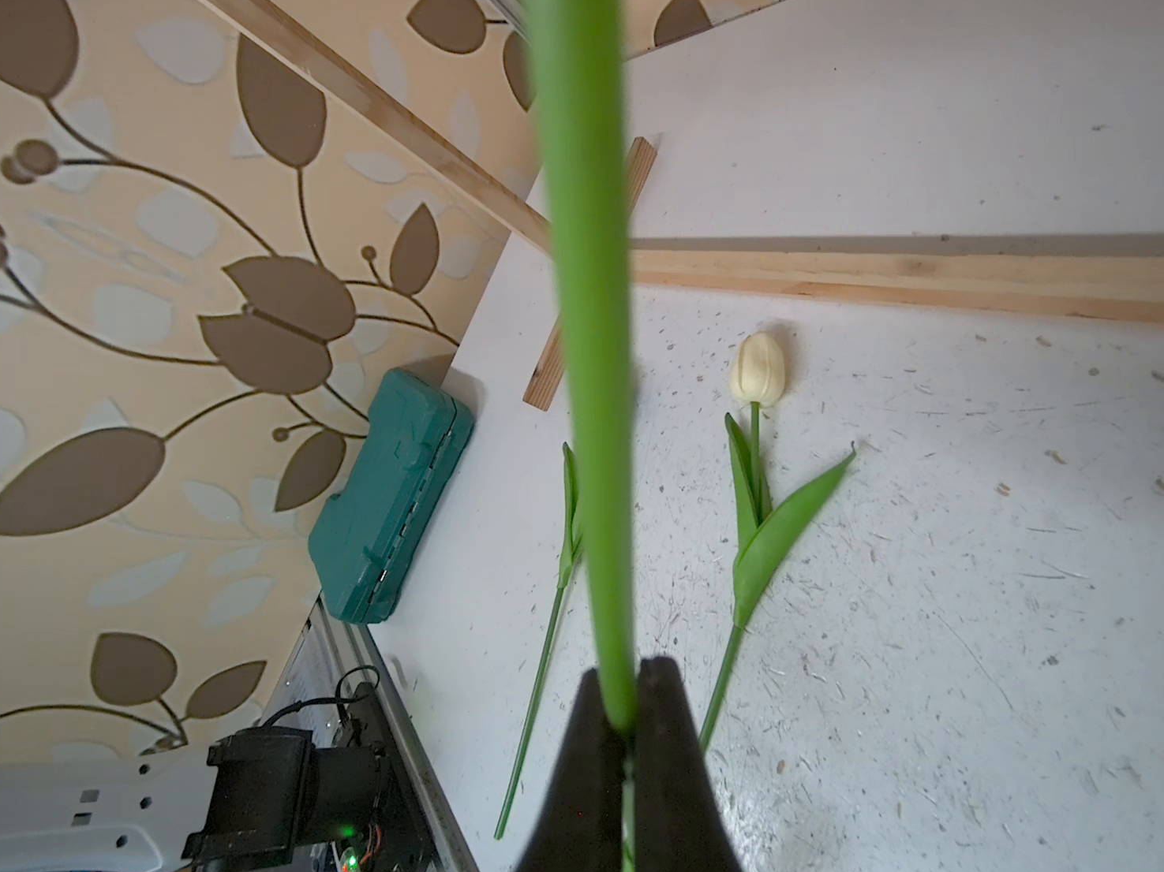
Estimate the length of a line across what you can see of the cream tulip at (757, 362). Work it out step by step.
Real span ≈ 4.1 cm
Edges: (757, 333), (757, 403)
Span in the image = 403 - 333 = 70 px
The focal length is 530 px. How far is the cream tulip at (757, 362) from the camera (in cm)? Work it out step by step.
Distance from the camera = focal length × real span / span in the image = 530 × 4.1 / 70 = 31.0 cm
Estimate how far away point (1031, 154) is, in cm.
28.5
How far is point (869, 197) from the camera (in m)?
0.346
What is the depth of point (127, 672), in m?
0.612
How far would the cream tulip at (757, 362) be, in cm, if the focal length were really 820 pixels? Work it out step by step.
Distance from the camera = focal length × real span / span in the image = 820 × 4.1 / 70 = 48.0 cm
